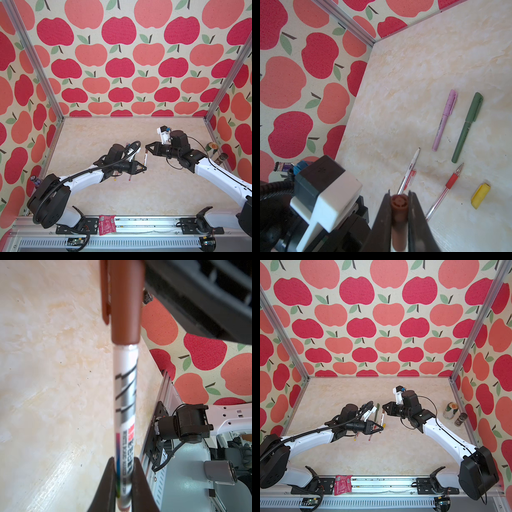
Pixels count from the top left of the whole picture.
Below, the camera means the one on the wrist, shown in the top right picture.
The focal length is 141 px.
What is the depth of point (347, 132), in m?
0.643
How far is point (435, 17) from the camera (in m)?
0.455
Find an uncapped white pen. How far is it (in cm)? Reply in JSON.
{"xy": [408, 171], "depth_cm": 35.2}
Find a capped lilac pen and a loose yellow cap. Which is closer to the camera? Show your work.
Capped lilac pen: pixel (445, 120), depth ≈ 31.9 cm
Loose yellow cap: pixel (480, 196), depth ≈ 23.3 cm
Comparison: 23.3 < 31.9
Closer to the camera: loose yellow cap
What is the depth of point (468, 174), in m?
0.263
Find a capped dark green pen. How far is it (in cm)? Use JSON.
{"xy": [466, 127], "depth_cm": 27.8}
